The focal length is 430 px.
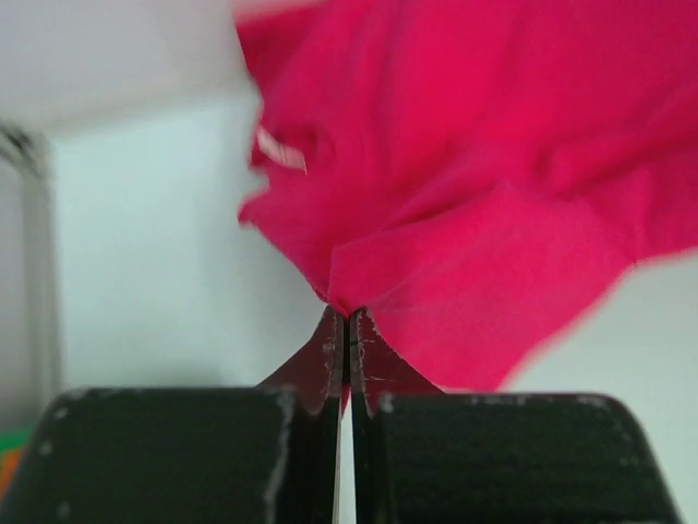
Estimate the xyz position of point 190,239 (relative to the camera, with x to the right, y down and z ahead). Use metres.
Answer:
(-0.156, -0.027, 0.413)

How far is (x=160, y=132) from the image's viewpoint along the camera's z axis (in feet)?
1.463

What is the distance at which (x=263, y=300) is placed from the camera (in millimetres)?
391

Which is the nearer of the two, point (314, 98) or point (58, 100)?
point (314, 98)

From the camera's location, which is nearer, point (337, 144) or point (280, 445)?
point (280, 445)

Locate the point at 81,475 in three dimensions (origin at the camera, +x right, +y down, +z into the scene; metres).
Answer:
(-0.019, 0.015, 0.030)

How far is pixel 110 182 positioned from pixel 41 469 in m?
0.476

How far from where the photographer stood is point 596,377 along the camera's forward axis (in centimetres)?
35.3

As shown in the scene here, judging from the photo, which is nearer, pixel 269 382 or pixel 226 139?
pixel 269 382

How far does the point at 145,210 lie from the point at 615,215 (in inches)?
16.50

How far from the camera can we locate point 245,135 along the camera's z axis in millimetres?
436

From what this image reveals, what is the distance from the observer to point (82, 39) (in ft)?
1.220

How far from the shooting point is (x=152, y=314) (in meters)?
0.397

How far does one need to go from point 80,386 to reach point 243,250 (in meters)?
0.194

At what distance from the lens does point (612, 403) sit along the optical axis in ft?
0.111

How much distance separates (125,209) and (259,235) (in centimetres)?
14.4

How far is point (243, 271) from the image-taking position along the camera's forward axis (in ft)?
1.313

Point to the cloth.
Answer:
(480,186)
